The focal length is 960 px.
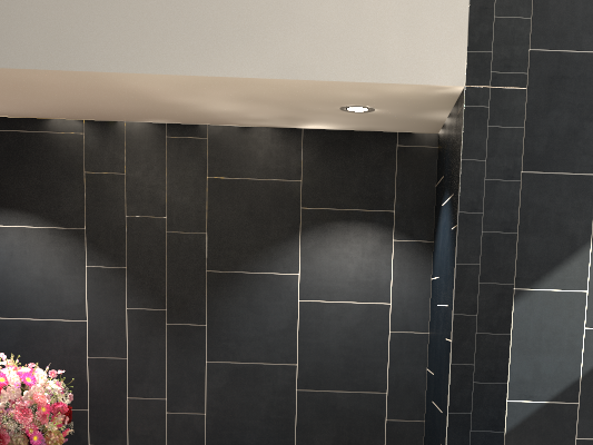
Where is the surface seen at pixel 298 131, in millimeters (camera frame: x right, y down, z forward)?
(19, -527, 6216)

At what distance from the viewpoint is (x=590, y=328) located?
477cm

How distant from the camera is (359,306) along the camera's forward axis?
6.11 m

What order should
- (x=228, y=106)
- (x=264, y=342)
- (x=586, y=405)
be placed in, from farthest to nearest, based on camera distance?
(x=264, y=342) → (x=228, y=106) → (x=586, y=405)

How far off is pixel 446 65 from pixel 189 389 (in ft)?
8.44

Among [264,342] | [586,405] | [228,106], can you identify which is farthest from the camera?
[264,342]

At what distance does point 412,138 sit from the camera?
6178mm

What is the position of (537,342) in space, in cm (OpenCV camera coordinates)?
(121, 57, 477)

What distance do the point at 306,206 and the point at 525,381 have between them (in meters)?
1.98

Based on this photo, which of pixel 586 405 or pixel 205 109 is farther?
pixel 205 109

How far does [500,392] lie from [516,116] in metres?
1.33

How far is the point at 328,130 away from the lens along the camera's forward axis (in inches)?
244

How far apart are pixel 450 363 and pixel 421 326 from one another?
1300 mm

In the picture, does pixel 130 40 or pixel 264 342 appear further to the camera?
pixel 264 342

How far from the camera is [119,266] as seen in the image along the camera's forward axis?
621 cm

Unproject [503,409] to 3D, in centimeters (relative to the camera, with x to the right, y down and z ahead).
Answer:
(104, 92, 475)

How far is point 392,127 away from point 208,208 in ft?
4.01

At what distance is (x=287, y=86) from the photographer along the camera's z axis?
5.08 metres

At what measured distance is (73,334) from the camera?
20.3 ft

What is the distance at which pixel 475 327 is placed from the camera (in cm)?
479

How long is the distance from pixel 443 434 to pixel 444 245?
1.09 metres

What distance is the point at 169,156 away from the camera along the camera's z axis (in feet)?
20.5

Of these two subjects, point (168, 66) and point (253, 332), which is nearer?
point (168, 66)
